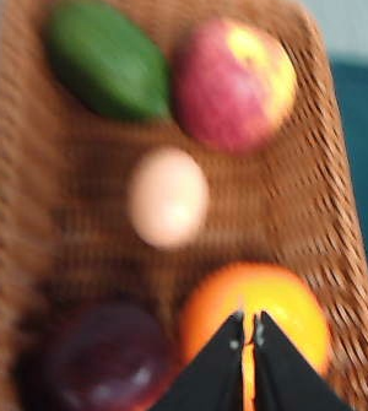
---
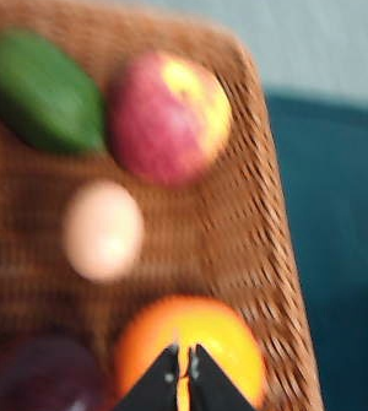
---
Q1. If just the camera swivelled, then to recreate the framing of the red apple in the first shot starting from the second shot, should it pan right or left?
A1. Left.

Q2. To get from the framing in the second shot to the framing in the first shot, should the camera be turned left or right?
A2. Left.

